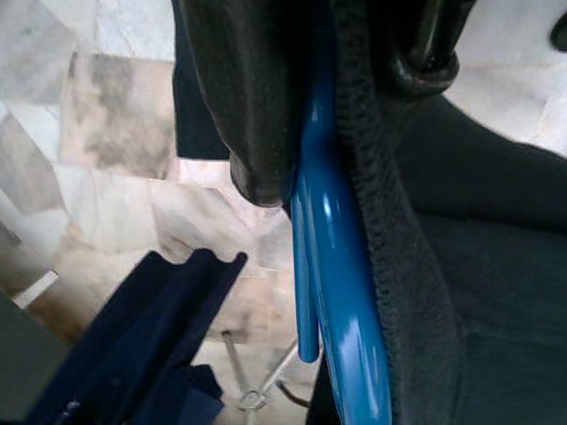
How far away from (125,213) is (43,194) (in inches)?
10.58

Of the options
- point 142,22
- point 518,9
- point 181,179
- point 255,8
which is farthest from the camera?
point 181,179

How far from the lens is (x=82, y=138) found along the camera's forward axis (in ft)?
3.250

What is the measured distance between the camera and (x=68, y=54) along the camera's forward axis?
34.60 inches

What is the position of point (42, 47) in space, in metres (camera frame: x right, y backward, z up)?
(-0.559, -0.882, 0.381)

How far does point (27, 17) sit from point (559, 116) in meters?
1.128

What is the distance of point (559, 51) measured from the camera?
0.649 metres

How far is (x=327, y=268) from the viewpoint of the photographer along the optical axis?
60 mm

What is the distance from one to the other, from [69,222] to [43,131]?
298 millimetres

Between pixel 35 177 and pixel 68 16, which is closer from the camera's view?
pixel 68 16

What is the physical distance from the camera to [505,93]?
2.307 ft

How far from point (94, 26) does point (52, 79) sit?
0.618 feet

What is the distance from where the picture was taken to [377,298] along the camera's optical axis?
0.060 metres

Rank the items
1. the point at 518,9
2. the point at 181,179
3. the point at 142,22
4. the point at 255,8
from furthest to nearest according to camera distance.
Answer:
the point at 181,179 → the point at 142,22 → the point at 518,9 → the point at 255,8

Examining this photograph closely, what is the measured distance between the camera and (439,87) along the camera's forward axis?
67 mm

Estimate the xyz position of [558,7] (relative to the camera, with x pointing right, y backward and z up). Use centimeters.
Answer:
(45.0, -62.0, 33.7)

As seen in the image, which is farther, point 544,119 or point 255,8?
point 544,119

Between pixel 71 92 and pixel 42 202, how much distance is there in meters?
0.404

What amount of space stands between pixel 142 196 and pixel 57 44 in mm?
404

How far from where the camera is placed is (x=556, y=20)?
0.628m

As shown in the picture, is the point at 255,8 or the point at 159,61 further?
the point at 159,61

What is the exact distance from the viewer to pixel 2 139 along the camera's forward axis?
3.440 ft

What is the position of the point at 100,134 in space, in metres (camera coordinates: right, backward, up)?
(-0.469, -0.973, 0.200)
